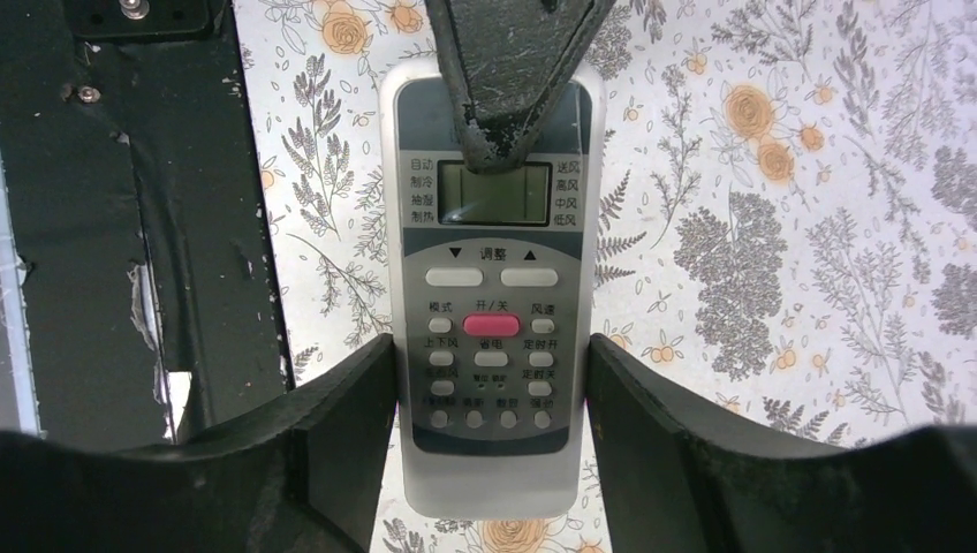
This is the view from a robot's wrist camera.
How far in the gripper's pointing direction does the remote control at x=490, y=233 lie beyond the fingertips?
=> 0.006 meters
